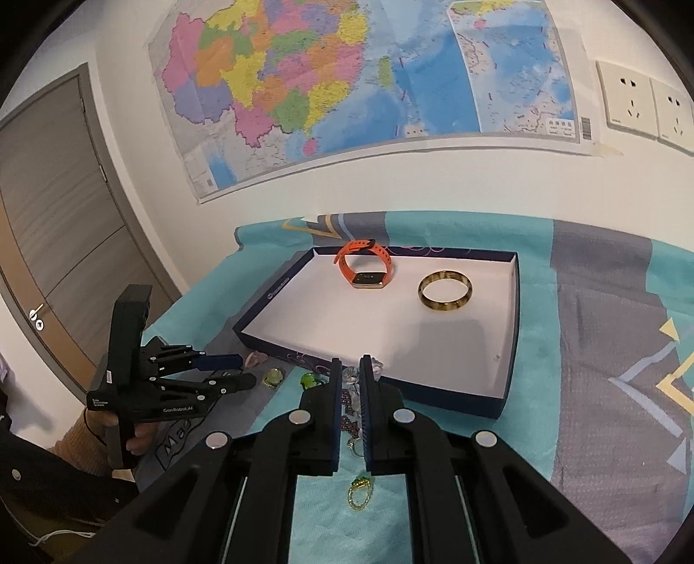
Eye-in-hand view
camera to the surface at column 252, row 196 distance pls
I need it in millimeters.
562 mm.
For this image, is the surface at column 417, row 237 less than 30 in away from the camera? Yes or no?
Yes.
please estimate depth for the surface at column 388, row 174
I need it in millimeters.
370 mm.
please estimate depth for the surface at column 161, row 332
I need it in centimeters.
42.3 cm.
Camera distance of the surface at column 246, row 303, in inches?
15.9 in.
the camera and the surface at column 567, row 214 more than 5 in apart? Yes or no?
Yes.
